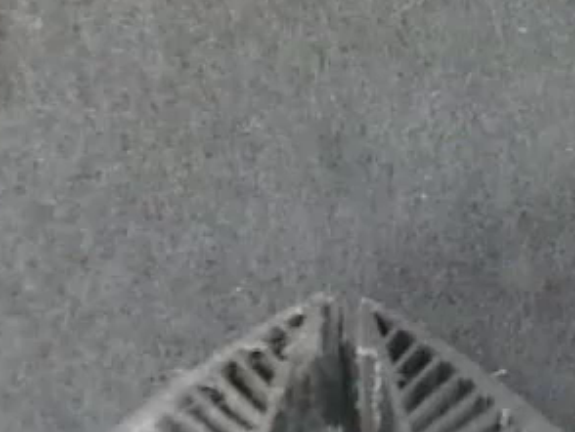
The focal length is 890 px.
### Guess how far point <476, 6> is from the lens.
About 0.138 meters

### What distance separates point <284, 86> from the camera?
About 0.140 meters

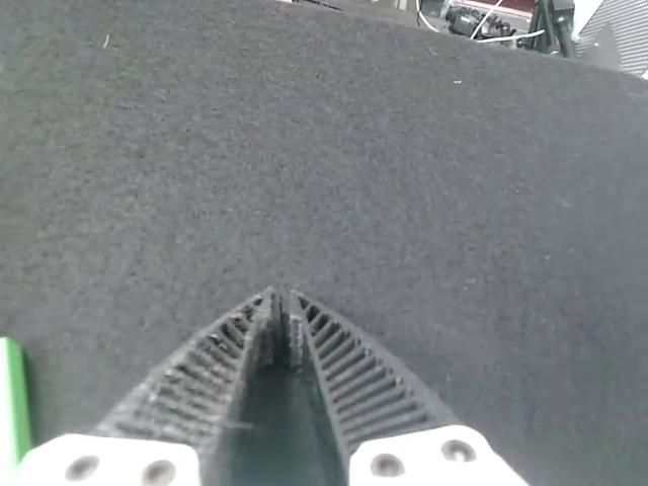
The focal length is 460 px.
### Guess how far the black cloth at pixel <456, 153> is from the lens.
About 0.154 meters

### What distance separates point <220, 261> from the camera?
About 0.132 meters

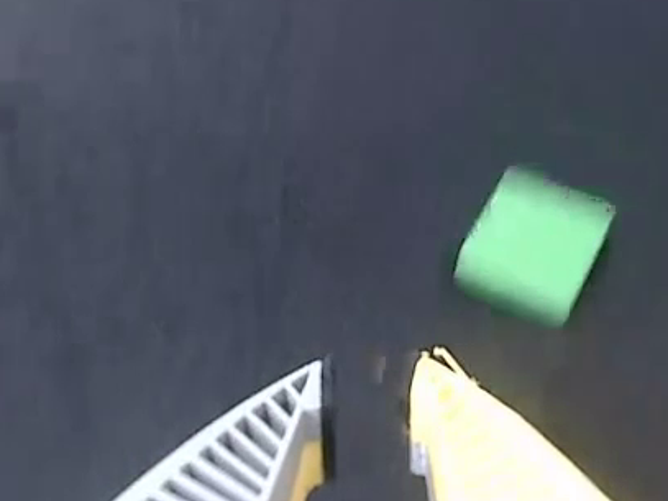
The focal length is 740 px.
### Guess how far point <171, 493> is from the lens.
About 0.097 meters

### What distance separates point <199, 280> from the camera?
About 0.231 meters

